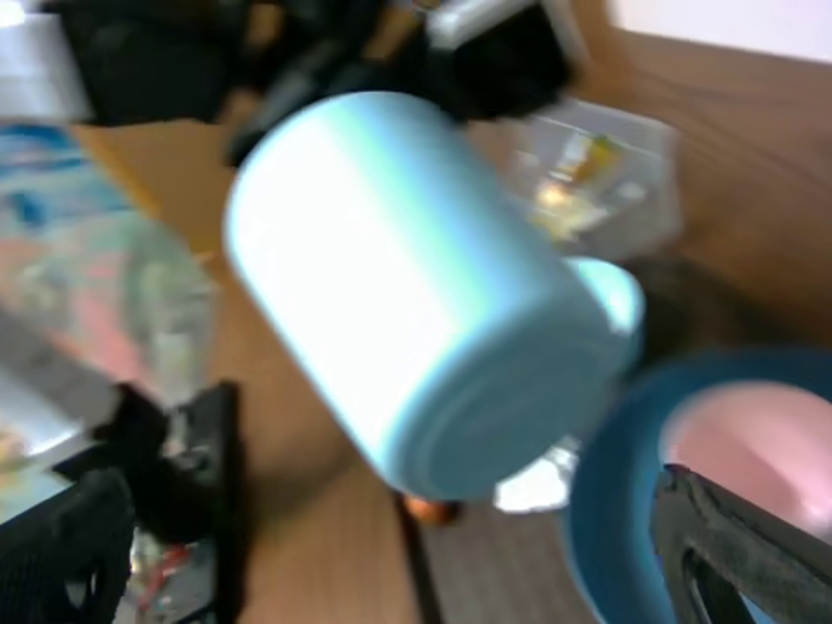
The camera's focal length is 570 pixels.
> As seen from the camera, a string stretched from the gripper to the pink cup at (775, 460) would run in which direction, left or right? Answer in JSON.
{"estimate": "right"}
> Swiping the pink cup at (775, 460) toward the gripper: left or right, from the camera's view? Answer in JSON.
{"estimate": "left"}
